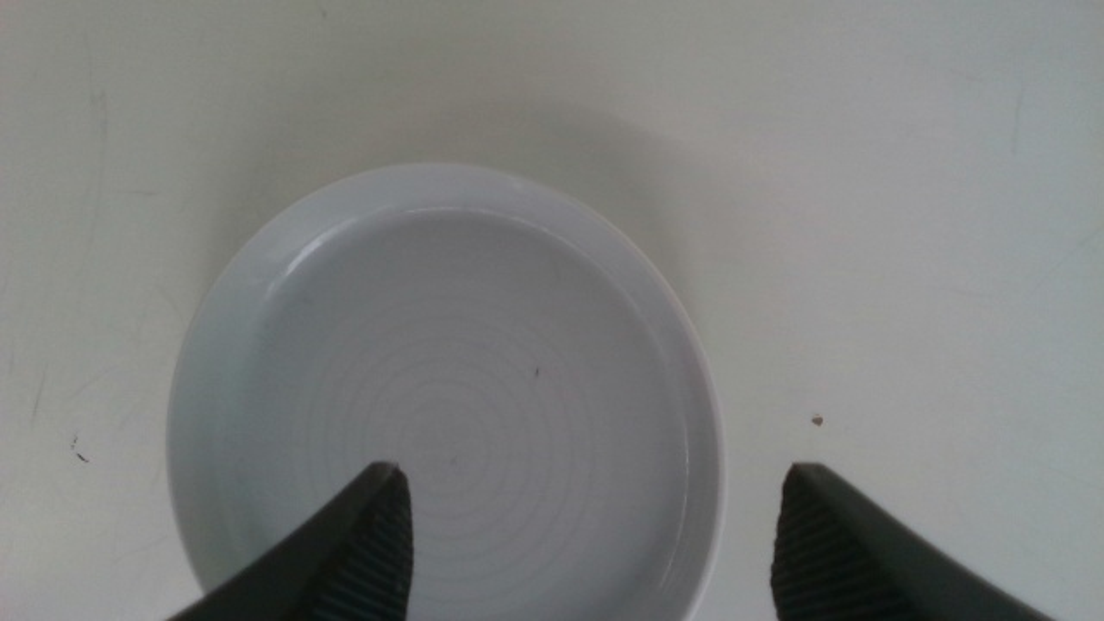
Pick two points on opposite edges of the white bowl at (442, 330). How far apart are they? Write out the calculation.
Actual size ~ 16.7 cm
Opposite edges: (173, 392), (711, 392)
Apparent size = 711 - 173 = 538 px
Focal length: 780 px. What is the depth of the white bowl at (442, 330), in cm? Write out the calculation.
Distance from the camera = focal length * actual size / apparent size = 780 * 16.7 / 538 = 24.2 cm
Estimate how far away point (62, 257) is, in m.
0.28
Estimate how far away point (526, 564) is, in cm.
24.2
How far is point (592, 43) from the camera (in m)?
0.26
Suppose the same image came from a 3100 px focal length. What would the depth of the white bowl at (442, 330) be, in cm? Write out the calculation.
Distance from the camera = focal length * actual size / apparent size = 3100 * 16.7 / 538 = 96.2 cm
